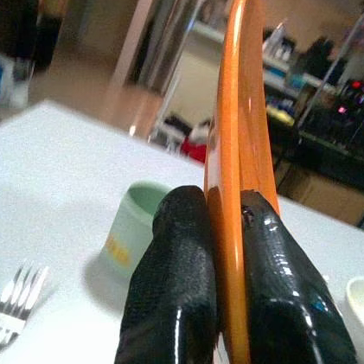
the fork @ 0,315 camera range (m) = 0.272
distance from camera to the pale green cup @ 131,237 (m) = 0.326
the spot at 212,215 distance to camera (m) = 0.076
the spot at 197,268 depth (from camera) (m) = 0.061
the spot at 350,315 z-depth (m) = 0.370
